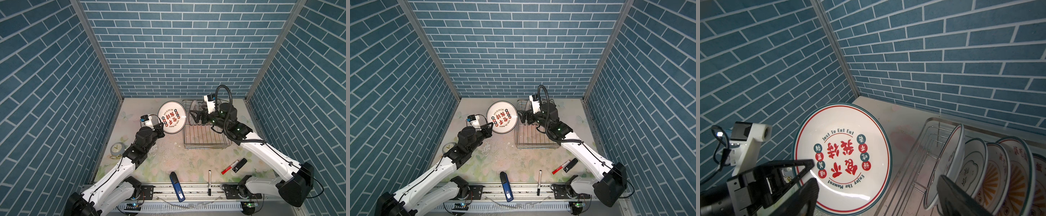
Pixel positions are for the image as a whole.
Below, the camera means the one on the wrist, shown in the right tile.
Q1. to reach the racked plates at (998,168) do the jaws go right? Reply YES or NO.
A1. YES

